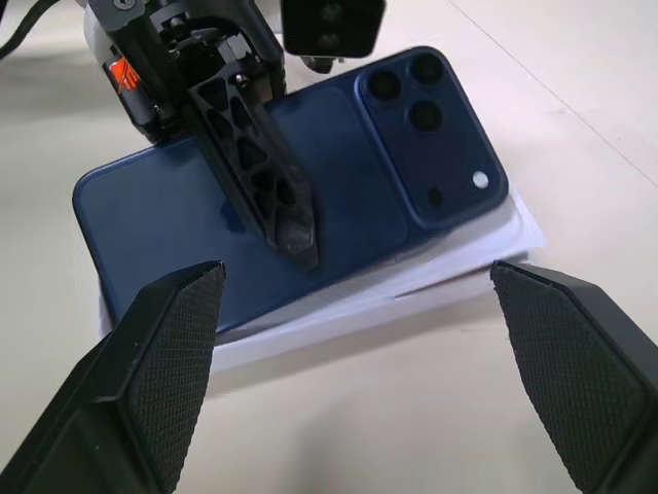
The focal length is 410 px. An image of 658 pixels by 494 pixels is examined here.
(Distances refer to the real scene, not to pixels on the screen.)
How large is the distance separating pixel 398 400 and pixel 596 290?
9.1cm

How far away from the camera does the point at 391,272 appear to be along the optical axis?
173 mm

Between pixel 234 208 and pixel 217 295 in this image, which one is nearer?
pixel 217 295

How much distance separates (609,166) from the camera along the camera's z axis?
0.241 m

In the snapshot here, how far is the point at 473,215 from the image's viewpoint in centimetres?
16.4

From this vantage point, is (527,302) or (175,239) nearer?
(527,302)

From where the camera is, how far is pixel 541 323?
0.080m

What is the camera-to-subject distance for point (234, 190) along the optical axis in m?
0.138

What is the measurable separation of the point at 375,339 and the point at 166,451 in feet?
0.343

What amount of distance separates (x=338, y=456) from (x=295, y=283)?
0.061 meters

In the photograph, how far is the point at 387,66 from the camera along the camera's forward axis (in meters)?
0.163

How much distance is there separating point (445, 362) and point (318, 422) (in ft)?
0.177

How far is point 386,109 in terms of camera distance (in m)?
0.162

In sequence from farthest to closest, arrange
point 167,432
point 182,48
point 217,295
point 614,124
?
1. point 614,124
2. point 182,48
3. point 217,295
4. point 167,432

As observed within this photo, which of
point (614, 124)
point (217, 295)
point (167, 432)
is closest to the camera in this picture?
point (167, 432)

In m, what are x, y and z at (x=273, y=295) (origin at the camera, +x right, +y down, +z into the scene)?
(-0.018, 0.018, 0.149)

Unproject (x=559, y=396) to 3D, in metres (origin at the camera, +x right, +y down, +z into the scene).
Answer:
(0.043, 0.027, 0.073)

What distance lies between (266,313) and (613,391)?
0.363ft

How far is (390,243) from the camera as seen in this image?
15.7cm

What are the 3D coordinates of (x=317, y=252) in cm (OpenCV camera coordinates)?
(-0.2, 0.2, 14.6)

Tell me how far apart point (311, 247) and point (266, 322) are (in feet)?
0.115

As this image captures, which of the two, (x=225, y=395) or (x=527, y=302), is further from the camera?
(x=225, y=395)

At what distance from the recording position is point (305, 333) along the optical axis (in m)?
0.157
